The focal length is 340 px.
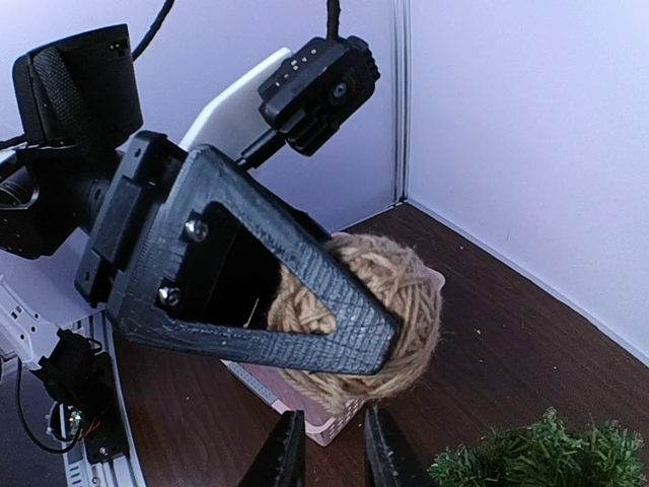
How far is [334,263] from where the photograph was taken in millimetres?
89

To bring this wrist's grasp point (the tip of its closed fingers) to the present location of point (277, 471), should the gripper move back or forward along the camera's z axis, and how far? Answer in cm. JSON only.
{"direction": "back", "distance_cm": 3.0}

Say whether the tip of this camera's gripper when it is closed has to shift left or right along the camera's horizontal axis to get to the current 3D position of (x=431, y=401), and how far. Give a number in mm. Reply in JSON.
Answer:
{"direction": "right", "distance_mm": 135}

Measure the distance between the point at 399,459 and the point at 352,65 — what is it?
0.451ft

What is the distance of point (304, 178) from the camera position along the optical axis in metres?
0.70

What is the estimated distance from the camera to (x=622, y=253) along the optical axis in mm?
416

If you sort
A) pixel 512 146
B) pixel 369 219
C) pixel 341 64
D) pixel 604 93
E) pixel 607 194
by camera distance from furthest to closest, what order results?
1. pixel 369 219
2. pixel 512 146
3. pixel 607 194
4. pixel 604 93
5. pixel 341 64

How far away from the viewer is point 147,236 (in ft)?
0.31

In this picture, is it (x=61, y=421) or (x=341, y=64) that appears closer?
(x=341, y=64)

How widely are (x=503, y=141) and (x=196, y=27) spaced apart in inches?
22.04

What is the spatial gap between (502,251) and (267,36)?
1.986ft

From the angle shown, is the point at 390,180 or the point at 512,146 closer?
the point at 512,146

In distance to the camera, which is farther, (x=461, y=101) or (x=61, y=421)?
(x=461, y=101)

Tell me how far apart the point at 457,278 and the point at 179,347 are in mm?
578

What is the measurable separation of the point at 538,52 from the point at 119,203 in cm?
59.5

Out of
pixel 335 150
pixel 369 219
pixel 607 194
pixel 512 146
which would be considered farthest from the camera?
pixel 369 219

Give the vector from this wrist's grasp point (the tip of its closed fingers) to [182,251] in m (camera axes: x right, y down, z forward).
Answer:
(-0.044, -0.052, 0.001)

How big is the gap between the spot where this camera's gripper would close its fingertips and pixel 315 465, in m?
0.34

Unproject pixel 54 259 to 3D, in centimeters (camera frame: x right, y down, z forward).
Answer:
(-49.7, 3.2, 48.3)

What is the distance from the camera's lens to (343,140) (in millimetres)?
706

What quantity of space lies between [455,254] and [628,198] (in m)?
0.35

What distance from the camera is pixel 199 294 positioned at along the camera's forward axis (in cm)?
10.0

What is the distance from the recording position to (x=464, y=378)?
0.43 m

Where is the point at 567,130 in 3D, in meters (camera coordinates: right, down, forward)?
(0.380, -0.177, 0.440)

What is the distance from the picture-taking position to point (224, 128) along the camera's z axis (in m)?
0.14

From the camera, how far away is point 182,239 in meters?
0.09

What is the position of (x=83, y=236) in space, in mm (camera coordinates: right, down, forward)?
(-435, -8, 502)
